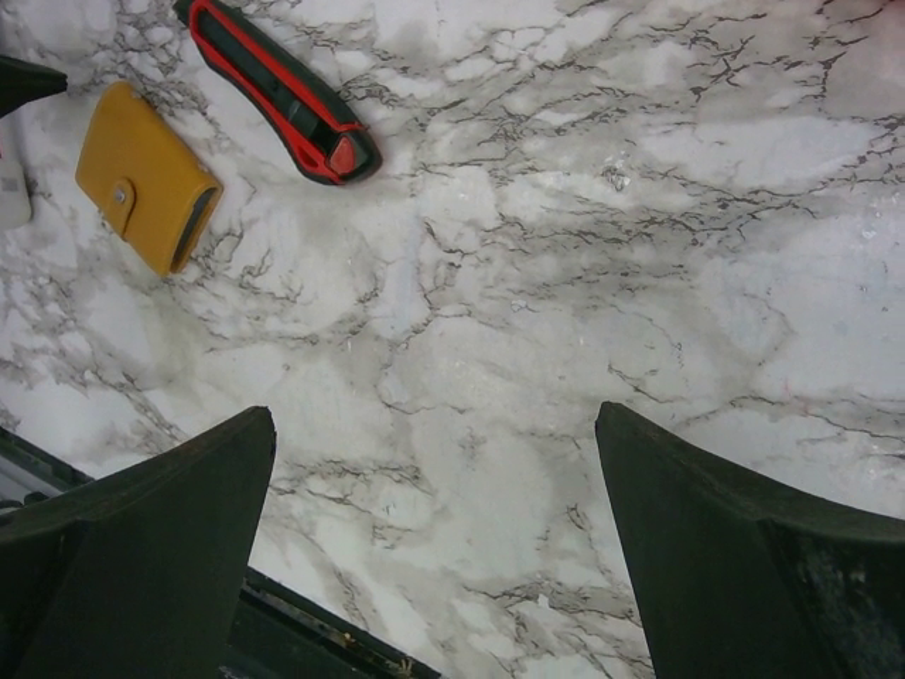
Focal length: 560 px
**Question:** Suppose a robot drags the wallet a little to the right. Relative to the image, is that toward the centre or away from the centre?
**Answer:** toward the centre

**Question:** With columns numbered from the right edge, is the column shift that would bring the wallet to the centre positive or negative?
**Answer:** negative

